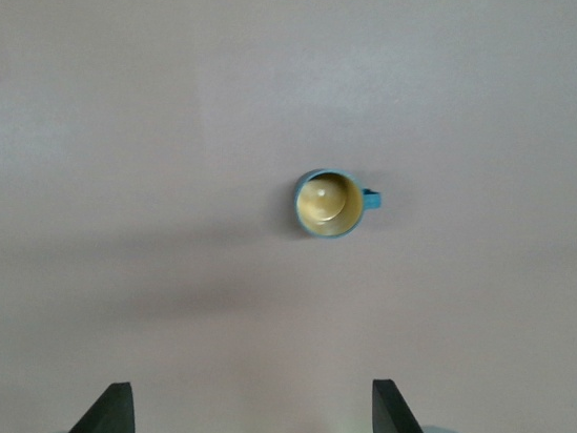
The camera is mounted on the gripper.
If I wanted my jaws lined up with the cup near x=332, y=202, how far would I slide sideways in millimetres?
86 right
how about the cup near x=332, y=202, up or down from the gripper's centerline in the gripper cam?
up
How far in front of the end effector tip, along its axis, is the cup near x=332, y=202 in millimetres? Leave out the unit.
403
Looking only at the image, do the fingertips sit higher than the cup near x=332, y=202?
no
